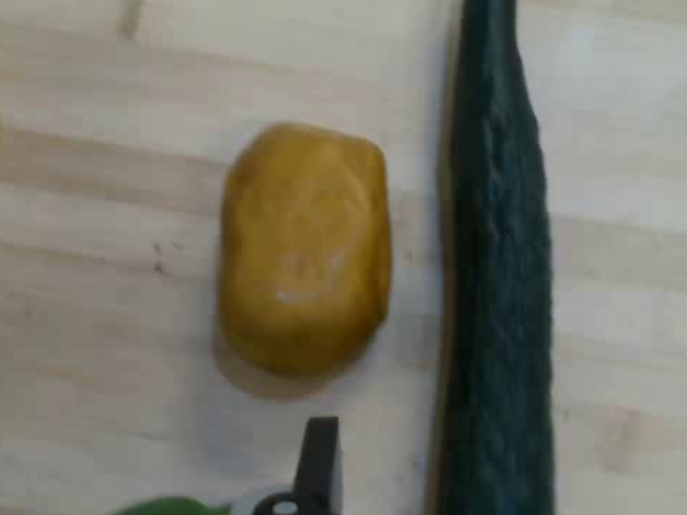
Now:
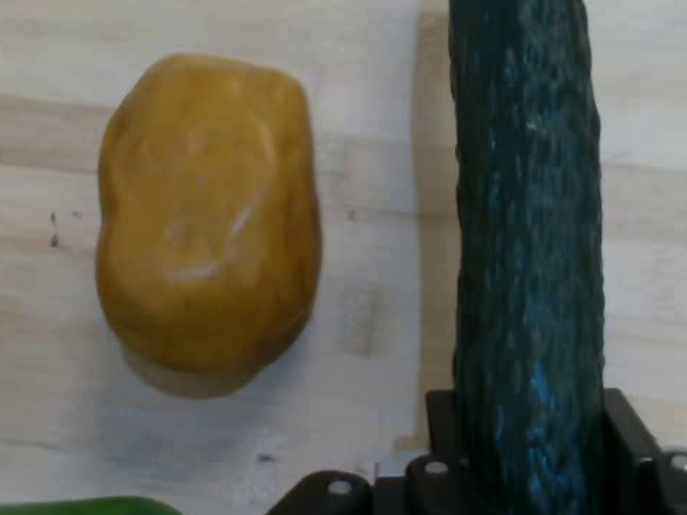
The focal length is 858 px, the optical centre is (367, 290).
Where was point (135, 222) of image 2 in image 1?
[257, 254]
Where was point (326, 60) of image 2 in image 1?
[387, 129]
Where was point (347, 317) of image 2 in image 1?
[405, 340]
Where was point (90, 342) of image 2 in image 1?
[189, 352]
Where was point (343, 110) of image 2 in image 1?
[401, 171]
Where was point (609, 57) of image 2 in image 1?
[616, 140]
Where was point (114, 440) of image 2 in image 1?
[210, 434]
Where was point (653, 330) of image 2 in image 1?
[651, 359]
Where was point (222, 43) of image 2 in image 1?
[300, 111]
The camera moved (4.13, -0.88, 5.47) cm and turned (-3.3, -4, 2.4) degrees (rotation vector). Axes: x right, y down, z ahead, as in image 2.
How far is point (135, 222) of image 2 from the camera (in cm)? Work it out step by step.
In image 1: (257, 254)
Lens distortion: small
Without the rotation = (257, 254) rotated by (3.3, 4, -2.4) degrees = (315, 208)
Shift in x = 315 - 135 = 180 px
Pixels from centre = 315 - 367 = -52 px
Depth = (focal length * move right - pixels from centre * move ahead) / shift = (858 * 4.13 - (-52) * 5.47) / 180 = (3543.54 - (-284.44)) / 180 = 3827.98 / 180 = 21.3 cm
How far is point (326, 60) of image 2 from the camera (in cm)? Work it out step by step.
In image 1: (387, 129)
Lens distortion: small
Without the rotation = (387, 129) rotated by (3.3, 4, -2.4) degrees = (440, 75)
Shift in x = 440 - 326 = 114 px
Pixels from centre = 440 - 367 = 73 px
Depth = (focal length * move right - pixels from centre * move ahead) / shift = (858 * 4.13 - 73 * 5.47) / 114 = (3543.54 - 399.31) / 114 = 3144.23 / 114 = 27.6 cm
